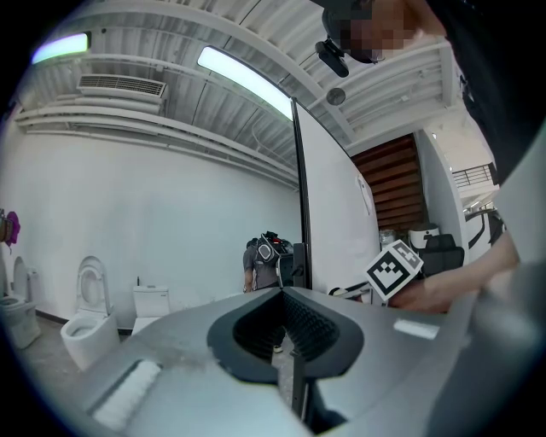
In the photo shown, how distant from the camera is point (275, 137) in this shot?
6.114 feet

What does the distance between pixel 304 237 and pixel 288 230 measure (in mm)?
2344

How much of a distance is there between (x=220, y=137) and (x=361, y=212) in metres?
1.757

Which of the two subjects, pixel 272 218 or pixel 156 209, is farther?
pixel 272 218

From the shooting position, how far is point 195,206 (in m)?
1.585

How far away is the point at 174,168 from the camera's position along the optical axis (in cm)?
145.8

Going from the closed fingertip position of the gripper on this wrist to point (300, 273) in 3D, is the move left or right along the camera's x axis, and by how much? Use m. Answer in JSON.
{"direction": "right", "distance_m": 0.045}

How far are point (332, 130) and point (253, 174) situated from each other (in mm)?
1528

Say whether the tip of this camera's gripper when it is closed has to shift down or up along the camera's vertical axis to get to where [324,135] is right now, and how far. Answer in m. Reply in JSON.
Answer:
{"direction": "up", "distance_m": 0.440}

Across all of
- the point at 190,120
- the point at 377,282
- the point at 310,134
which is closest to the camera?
the point at 377,282

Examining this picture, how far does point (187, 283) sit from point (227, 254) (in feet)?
2.154

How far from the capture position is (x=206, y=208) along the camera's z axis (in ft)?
5.517

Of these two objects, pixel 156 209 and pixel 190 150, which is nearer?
pixel 156 209

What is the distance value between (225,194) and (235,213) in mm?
340

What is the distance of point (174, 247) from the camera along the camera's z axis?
1321mm

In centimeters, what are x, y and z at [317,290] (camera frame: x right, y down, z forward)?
(10.3, 17.0, 27.7)

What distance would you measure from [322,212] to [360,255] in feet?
1.262

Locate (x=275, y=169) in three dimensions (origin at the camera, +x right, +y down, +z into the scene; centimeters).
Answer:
(0.4, -92.8, 226.8)

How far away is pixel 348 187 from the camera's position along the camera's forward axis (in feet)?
1.849

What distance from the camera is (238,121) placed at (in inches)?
60.93

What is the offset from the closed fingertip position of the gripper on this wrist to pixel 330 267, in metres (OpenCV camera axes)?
(0.147, 0.080, 0.221)

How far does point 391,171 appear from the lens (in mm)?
1776

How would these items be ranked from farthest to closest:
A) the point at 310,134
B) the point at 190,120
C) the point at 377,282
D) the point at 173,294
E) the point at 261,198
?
the point at 261,198
the point at 190,120
the point at 173,294
the point at 310,134
the point at 377,282

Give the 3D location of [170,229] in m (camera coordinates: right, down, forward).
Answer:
(-1.287, 0.114, 1.328)

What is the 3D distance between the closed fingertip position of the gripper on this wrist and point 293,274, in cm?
15.5

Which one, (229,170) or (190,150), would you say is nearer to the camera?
(190,150)

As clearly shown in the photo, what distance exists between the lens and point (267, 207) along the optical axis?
7.802 feet
